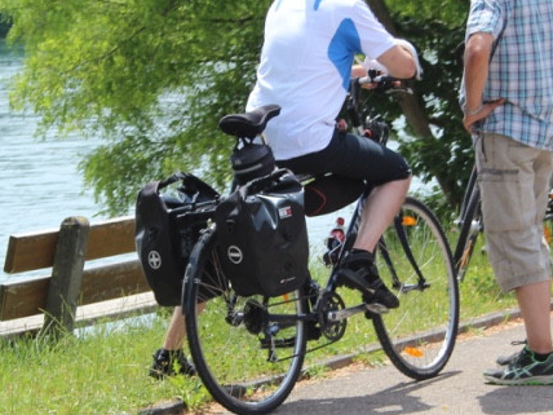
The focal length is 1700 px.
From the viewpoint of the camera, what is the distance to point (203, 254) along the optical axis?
668 cm

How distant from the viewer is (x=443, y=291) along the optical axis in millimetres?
7720

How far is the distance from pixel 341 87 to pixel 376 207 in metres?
0.56

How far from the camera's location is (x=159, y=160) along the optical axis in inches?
749

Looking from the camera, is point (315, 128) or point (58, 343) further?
point (58, 343)

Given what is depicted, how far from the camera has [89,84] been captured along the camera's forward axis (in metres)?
17.9

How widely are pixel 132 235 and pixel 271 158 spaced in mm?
3934

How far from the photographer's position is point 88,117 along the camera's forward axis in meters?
18.4

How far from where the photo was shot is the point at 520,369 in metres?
7.10

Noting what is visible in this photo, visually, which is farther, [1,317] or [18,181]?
[18,181]

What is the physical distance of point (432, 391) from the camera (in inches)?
283

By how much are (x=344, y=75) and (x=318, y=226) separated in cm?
1403

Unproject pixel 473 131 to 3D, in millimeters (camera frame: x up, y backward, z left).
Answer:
(321, -7149, -831)

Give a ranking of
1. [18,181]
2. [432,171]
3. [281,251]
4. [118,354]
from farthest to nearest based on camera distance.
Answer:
[18,181], [432,171], [118,354], [281,251]

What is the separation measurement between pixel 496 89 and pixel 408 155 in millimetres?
9646

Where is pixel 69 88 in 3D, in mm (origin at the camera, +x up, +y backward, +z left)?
(1282, -18341, 2235)

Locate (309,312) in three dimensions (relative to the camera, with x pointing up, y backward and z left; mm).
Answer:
(-433, -7052, -137)

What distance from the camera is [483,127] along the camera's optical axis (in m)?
7.11

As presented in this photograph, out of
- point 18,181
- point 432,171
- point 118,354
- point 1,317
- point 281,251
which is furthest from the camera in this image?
point 18,181

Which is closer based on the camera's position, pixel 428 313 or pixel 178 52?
pixel 428 313

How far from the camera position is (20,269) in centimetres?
996

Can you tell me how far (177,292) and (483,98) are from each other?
5.04 feet

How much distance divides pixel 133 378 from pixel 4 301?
2901 millimetres
